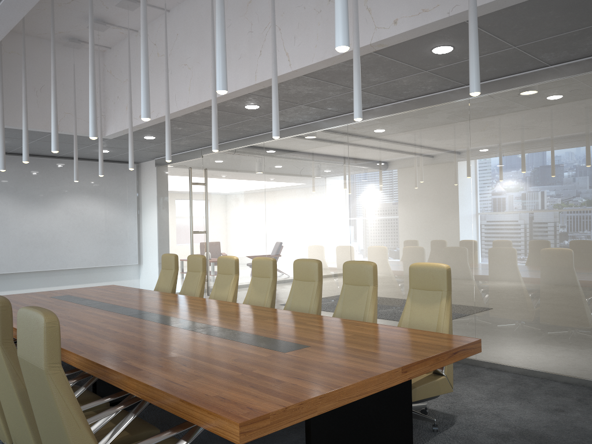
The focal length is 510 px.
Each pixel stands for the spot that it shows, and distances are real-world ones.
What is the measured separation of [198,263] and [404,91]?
3.84 m

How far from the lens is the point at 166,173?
39.0ft

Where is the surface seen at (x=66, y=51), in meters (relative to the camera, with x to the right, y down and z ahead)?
(-3.90, -2.90, 8.71)

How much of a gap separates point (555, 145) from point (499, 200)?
0.87m

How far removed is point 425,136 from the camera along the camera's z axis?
6892 mm

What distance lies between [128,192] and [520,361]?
31.8 ft

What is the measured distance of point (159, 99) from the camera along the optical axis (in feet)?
25.3

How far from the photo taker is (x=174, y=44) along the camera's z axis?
7.40 m

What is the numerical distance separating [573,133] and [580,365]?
2.51 metres

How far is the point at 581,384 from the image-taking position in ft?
18.1

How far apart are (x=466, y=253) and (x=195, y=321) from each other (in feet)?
11.6

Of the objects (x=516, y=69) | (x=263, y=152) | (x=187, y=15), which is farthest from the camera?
(x=263, y=152)

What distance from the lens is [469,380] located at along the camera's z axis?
229 inches

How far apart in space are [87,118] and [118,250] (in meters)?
4.28

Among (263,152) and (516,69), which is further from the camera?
(263,152)

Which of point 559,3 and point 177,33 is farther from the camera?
point 177,33

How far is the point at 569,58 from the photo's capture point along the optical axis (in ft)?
17.8

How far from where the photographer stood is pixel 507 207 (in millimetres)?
6091

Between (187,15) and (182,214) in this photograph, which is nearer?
(187,15)

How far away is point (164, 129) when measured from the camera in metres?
8.69

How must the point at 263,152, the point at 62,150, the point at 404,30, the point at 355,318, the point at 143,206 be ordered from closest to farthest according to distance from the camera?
the point at 404,30, the point at 355,318, the point at 263,152, the point at 62,150, the point at 143,206

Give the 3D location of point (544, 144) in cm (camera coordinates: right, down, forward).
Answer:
(280, -88, 578)

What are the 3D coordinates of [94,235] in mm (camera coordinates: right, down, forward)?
(-4702, 304, 11965)
